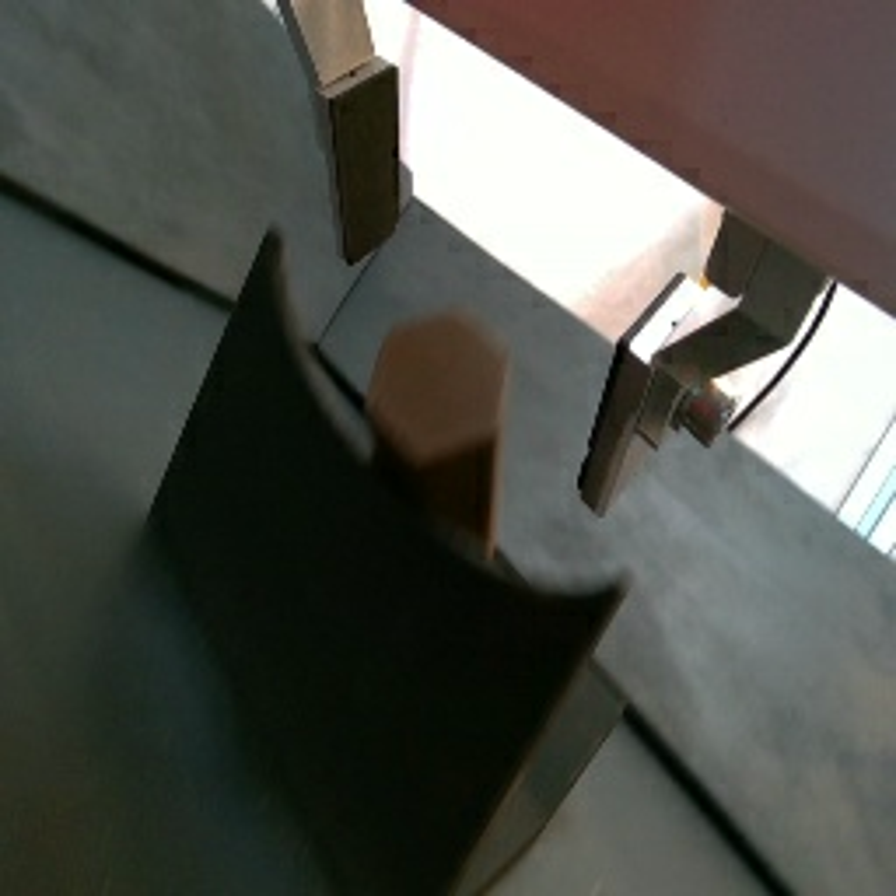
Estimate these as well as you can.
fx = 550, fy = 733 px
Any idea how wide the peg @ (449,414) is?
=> 2.6 cm
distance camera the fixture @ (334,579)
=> 12.5 cm
